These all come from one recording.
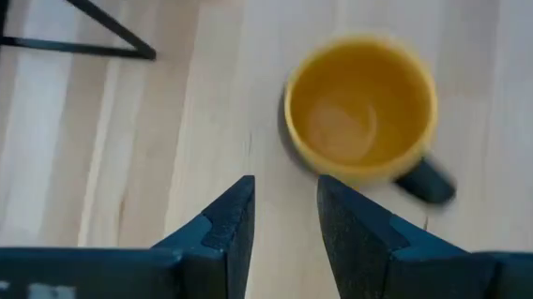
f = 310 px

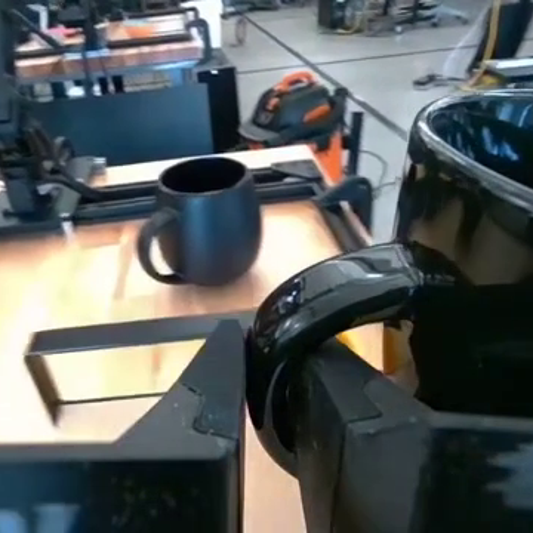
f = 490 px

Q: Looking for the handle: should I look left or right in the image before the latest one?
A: right
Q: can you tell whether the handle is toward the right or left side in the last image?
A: left
